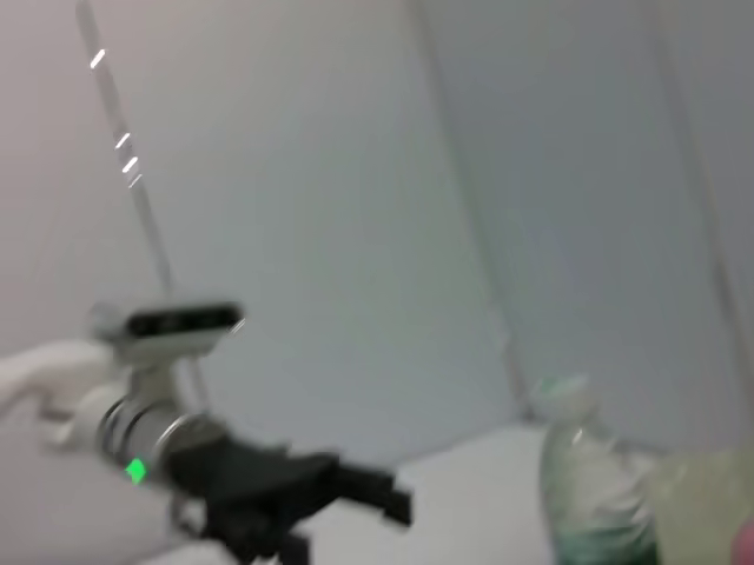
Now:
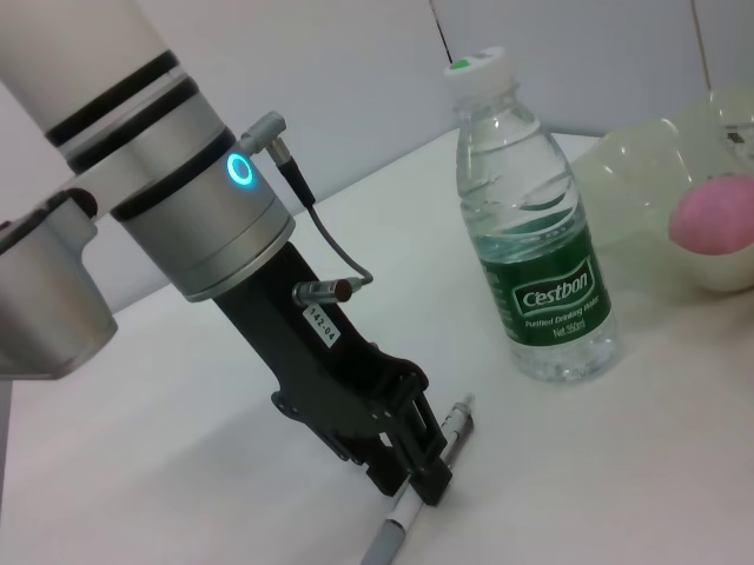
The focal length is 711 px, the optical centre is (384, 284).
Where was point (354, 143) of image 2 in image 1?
[419, 423]
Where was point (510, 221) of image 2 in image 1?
[585, 526]
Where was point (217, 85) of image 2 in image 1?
[308, 356]
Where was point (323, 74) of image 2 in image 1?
[401, 359]
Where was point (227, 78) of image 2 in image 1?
[319, 352]
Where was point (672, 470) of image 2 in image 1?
out of view
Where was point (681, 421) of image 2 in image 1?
out of view
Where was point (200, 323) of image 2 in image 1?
out of view
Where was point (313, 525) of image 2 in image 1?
out of view
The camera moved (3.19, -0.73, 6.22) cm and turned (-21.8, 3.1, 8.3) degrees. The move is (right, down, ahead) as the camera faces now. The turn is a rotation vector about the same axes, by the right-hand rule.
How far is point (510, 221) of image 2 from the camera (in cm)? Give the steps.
In image 1: (585, 526)
Lens distortion: small
Without the rotation = (585, 526) rotated by (21.8, -3.1, -8.3) degrees = (547, 220)
Shift in x = 547 - 510 = 37 px
Pixels from centre = 547 - 384 = 163 px
Depth = (focal length * move right - pixels from centre * move ahead) / shift = (711 * 3.19 - 163 * 6.22) / 37 = (2268.09 - 1013.86) / 37 = 1254.23 / 37 = 33.9 cm
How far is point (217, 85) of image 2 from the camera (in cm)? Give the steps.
In image 1: (308, 356)
Lens distortion: small
Without the rotation = (308, 356) rotated by (21.8, -3.1, -8.3) degrees = (257, 94)
Shift in x = 257 - 217 = 40 px
Pixels from centre = 257 - 384 = -127 px
Depth = (focal length * move right - pixels from centre * move ahead) / shift = (711 * 3.19 - (-127) * 6.22) / 40 = (2268.09 - (-789.94)) / 40 = 3058.03 / 40 = 76.5 cm
